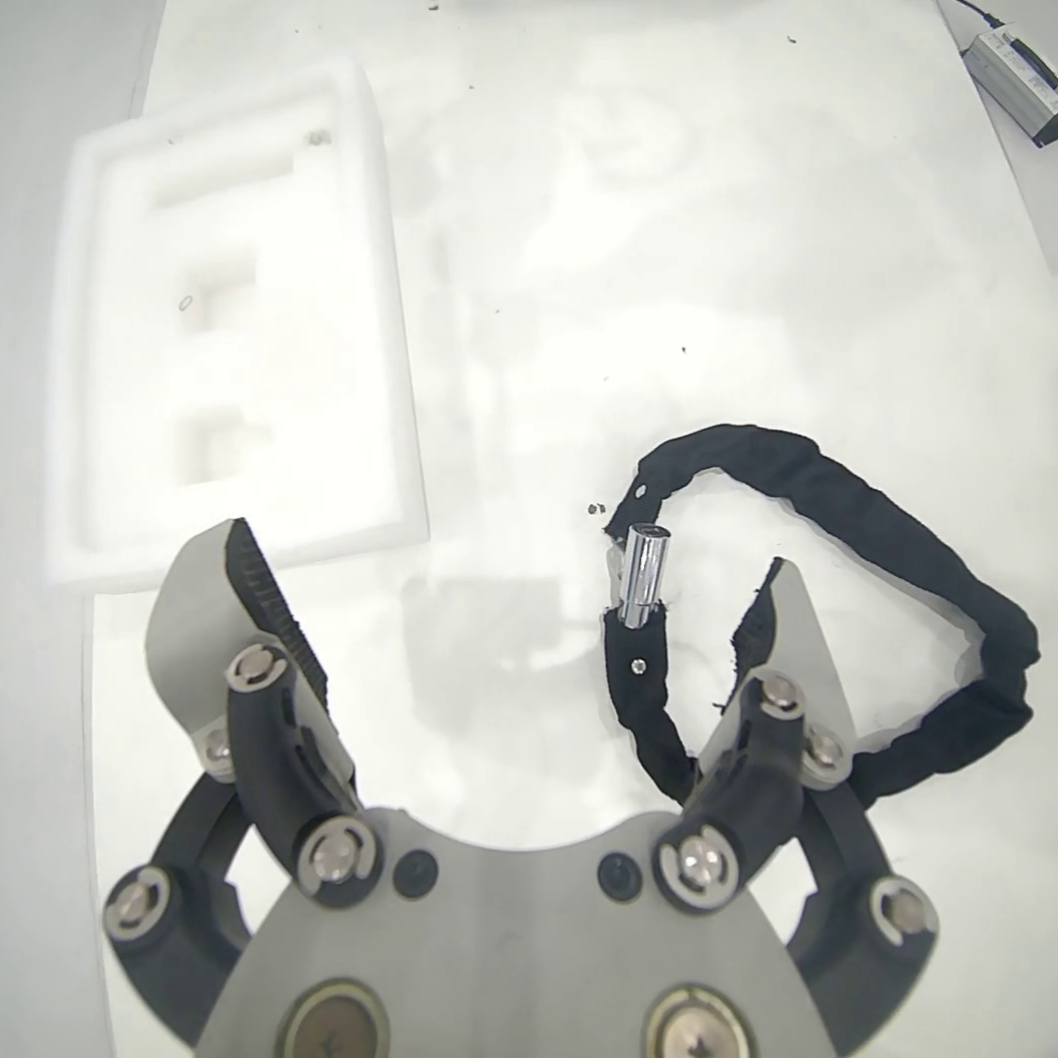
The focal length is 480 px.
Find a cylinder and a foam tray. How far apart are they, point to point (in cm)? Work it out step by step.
Cylinder: at (644, 576), depth ≈ 21.7 cm
Foam tray: at (229, 331), depth ≈ 26.4 cm
Difference in the image plane ≈ 25.8 cm
Depth difference = 26.4 - 21.7 = 4.7 cm
Straight-line distance = √(difference in the image plane² + depth difference²) = √(25.8² + 4.7²) = 26.2 cm
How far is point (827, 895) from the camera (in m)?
0.069
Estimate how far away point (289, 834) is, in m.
0.063
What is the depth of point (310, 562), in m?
0.273
